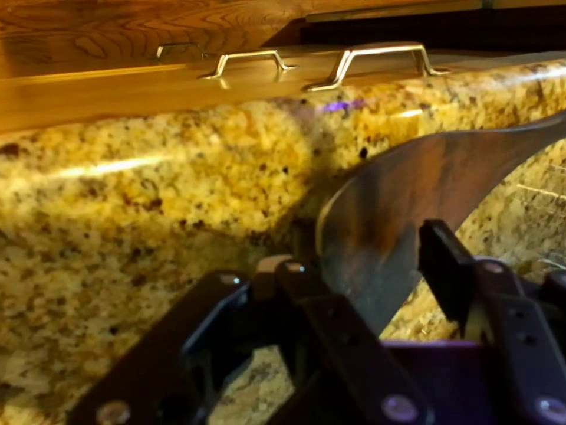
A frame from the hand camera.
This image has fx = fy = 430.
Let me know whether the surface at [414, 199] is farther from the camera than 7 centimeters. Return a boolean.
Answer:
True
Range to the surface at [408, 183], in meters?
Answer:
0.166 meters.
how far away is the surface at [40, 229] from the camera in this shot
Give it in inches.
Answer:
4.9 inches.
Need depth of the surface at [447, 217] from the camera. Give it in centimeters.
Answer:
18.4 centimeters.
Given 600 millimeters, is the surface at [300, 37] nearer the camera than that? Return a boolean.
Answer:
False
